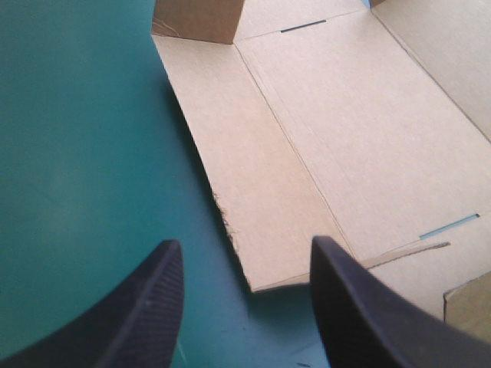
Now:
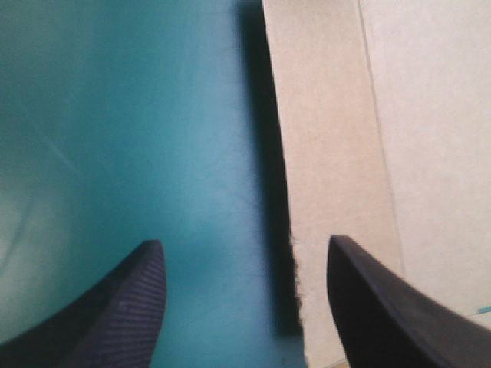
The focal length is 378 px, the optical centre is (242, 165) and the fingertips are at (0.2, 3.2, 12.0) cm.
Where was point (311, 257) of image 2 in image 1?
[234, 206]
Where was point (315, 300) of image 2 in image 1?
[245, 236]
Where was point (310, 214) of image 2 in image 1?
[227, 178]
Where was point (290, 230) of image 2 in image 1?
[212, 190]
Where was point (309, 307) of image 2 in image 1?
[240, 240]
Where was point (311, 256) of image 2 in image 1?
[233, 205]
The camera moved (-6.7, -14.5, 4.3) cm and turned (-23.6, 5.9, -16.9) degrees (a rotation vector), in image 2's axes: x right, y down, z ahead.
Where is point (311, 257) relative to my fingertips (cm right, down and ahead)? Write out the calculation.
In image 1: (234, 206)
Lens distortion: small
Without the rotation = (234, 206) rotated by (23.6, -5.9, 16.9) degrees = (205, 38)
Shift in y = 38 − 257 = -219 px
Pixels from centre = 38 − 165 = -127 px
Depth = (focal length × move down − pixels from centre × move ahead) ÷ shift = (378 × (-14.5) − (-127) × 4.3) ÷ (-219) = (-5481 − (-546.1)) ÷ (-219) = -4934.9 ÷ (-219) = 22.5 cm
Right of the camera = (x − centre x) × depth ÷ focal length = (311 − 242) × 22.5 ÷ 378 = 4.1 cm
Down from the camera = (y − centre y) × depth ÷ focal length = (257 − 165) × 22.5 ÷ 378 = 5.5 cm
From the fingertips = (right, down, depth) − fingertips = (4.1, 5.5, 22.5) − (0.2, 3.2, 12.0) = (3.9, 2.3, 10.5) cm
Would closing now pinch that exact spot? no
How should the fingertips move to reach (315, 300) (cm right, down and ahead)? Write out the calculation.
In image 1: (245, 236)
Lens distortion: small
Without the rotation = (245, 236) rotated by (23.6, -5.9, 16.9) degrees = (208, 72)
Shift in y = 72 − 300 = -228 px
Pixels from centre = 72 − 165 = -93 px
Depth = (focal length × move down − pixels from centre × move ahead) ÷ shift = (378 × (-14.5) − (-93) × 4.3) ÷ (-228) = (-5481 − (-399.9)) ÷ (-228) = -5081.1 ÷ (-228) = 22.3 cm
Right of the camera = (x − centre x) × depth ÷ focal length = (315 − 242) × 22.3 ÷ 378 = 4.3 cm
Down from the camera = (y − centre y) × depth ÷ focal length = (300 − 165) × 22.3 ÷ 378 = 8.0 cm
From the fingertips = (right, down, depth) − fingertips = (4.3, 8.0, 22.3) − (0.2, 3.2, 12.0) = (4.1, 4.8, 10.3) cm
Would closing now pinch that exact spot? no
